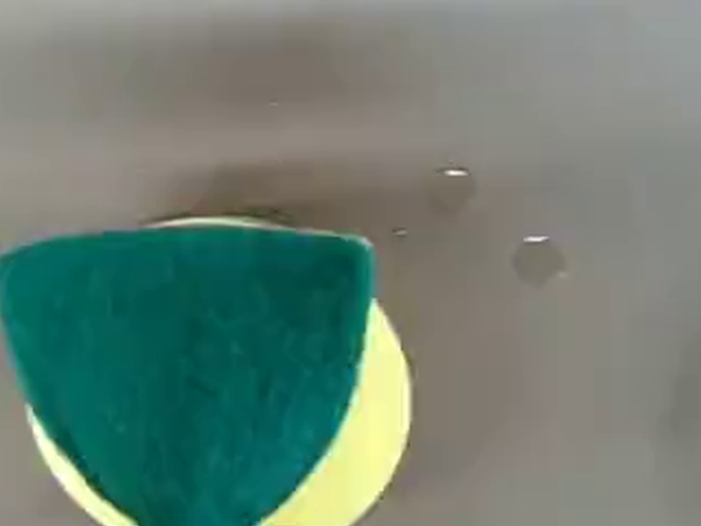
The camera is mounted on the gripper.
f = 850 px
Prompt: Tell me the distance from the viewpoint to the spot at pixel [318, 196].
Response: Estimated at 28.4 centimeters.

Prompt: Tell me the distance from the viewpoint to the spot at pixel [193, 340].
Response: Estimated at 12.5 centimeters.

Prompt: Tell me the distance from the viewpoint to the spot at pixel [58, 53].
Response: Estimated at 26.7 centimeters.

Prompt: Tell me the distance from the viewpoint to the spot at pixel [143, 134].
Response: Estimated at 27.6 centimeters.

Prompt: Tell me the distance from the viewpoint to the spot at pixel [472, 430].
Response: Estimated at 31.2 centimeters.

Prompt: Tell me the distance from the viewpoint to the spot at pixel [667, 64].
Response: Estimated at 27.5 centimeters.

